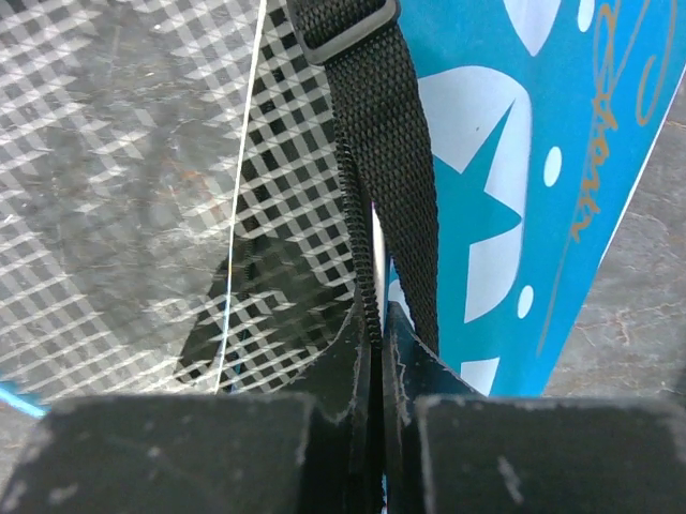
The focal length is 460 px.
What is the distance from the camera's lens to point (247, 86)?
0.276m

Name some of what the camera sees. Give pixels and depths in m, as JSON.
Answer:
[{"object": "black strap", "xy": [382, 140], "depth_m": 0.110}]

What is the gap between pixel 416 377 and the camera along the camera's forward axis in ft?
0.277

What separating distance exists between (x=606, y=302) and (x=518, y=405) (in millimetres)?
273

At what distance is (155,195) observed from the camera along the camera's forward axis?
288 millimetres

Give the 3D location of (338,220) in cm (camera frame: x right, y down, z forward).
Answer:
(-0.2, -2.2, 27.7)

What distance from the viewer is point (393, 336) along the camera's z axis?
0.356ft

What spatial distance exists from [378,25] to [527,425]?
9.2 centimetres

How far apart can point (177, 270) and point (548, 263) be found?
21.2 cm

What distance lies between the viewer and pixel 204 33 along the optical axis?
0.906 ft

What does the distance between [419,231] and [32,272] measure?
277 millimetres

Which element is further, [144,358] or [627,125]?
[144,358]

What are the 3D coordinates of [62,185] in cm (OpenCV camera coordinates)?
(-16.8, -4.3, 29.3)

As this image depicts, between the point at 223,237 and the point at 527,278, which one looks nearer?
the point at 527,278

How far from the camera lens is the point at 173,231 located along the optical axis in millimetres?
288

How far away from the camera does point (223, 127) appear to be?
0.918ft

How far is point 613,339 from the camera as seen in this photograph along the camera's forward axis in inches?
10.43

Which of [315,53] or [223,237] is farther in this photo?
[223,237]
